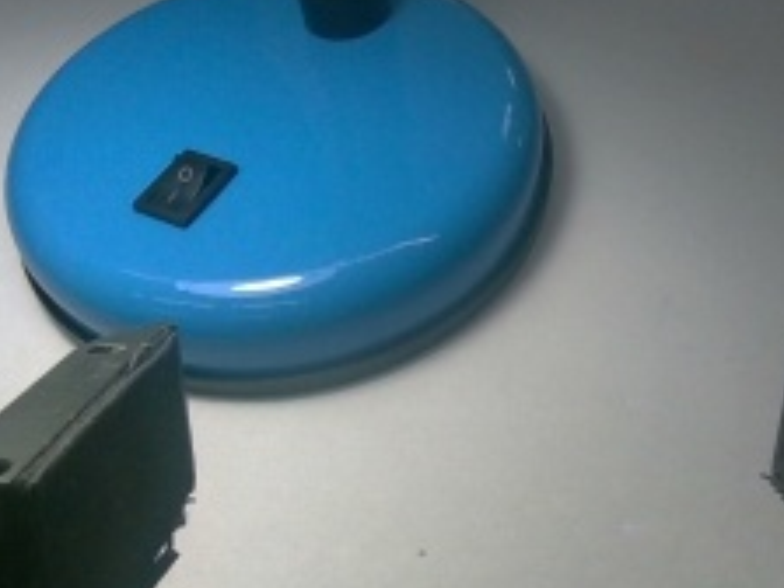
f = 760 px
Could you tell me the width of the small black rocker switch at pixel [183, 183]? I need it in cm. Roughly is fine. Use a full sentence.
A grasp on the small black rocker switch at pixel [183, 183] requires a jaw opening of about 2 cm.
